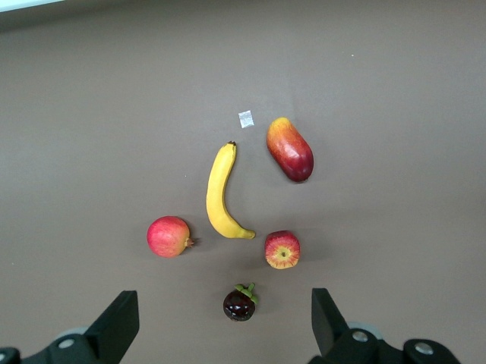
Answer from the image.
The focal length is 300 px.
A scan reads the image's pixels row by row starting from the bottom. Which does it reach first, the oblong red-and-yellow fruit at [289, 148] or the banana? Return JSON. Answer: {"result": "the banana"}
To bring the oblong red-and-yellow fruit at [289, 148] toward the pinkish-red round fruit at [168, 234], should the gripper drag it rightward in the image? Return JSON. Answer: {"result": "no"}
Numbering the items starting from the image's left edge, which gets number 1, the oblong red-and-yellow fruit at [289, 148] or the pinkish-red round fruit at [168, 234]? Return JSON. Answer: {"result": "the pinkish-red round fruit"}
